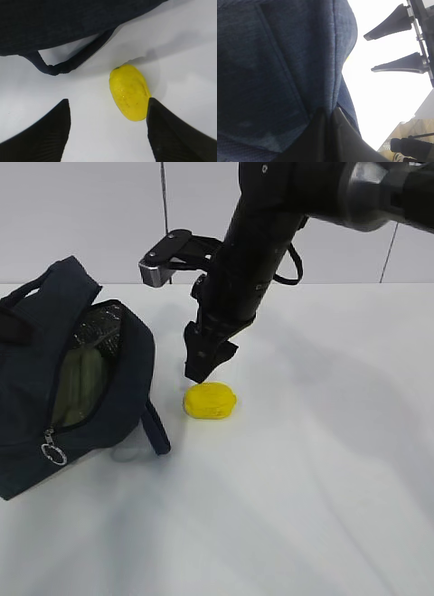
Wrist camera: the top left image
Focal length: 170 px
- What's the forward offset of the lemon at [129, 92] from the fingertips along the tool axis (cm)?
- The along-axis distance from the fingertips to the lemon at [129, 92] works out to 6.4 cm.
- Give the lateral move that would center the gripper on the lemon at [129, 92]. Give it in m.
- Measured sideways from the fingers, the position of the lemon at [129, 92] is 0.026 m right.
